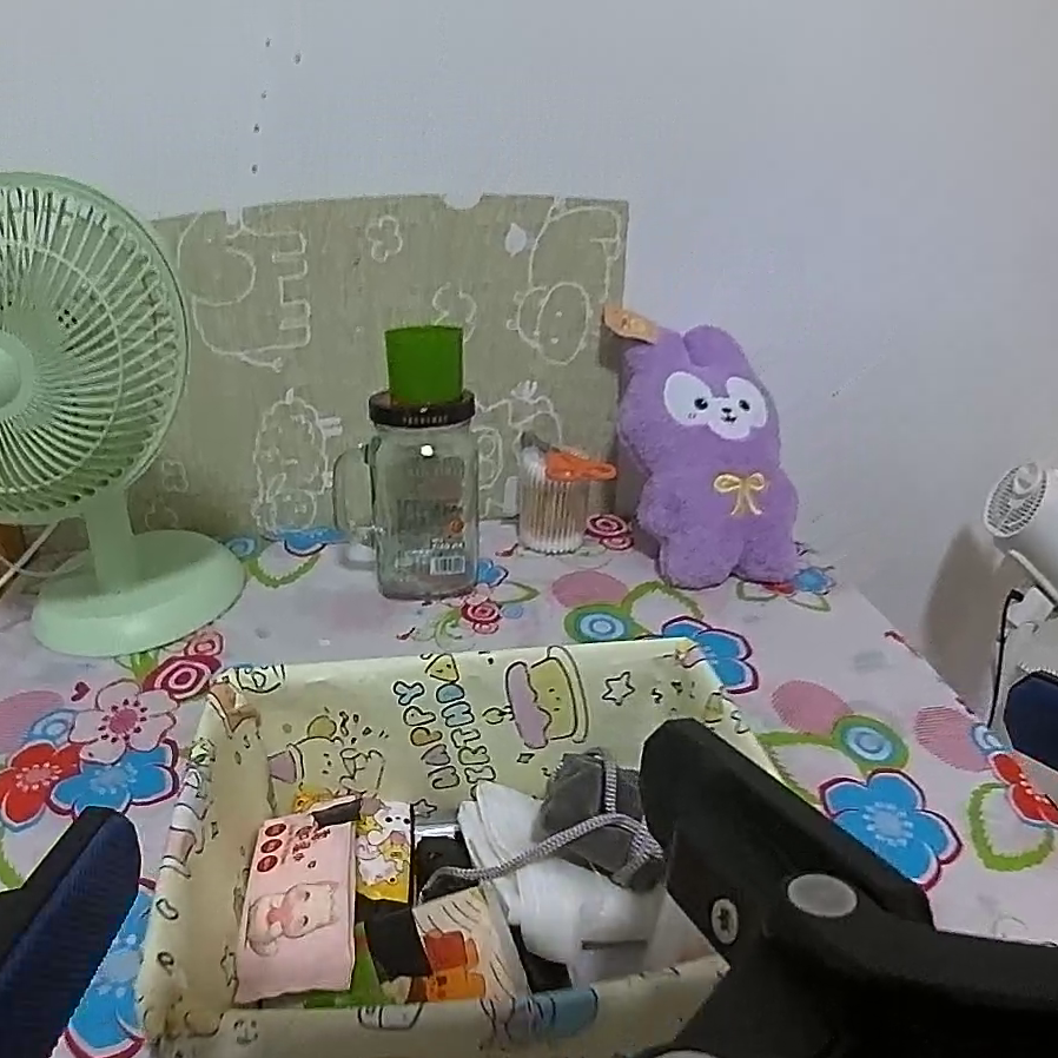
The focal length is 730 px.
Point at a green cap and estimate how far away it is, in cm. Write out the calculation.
Location: (424, 355)
Opposite edges: (387, 366), (463, 364)
Size in the image = √((463 − 387)² + (366 − 364)²) = 76 px
Actual size ≈ 4.9 cm
Distance = focal length × actual size / size in the image = 730 × 4.9 / 76 = 47.1 cm
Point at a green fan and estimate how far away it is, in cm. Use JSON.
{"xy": [25, 312], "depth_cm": 31.5}
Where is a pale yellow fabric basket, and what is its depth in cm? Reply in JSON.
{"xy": [417, 727], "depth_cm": 28.8}
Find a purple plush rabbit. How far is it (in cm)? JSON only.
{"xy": [699, 423], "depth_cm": 51.4}
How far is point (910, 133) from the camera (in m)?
0.480
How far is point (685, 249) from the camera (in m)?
0.542
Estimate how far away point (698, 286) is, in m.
0.559
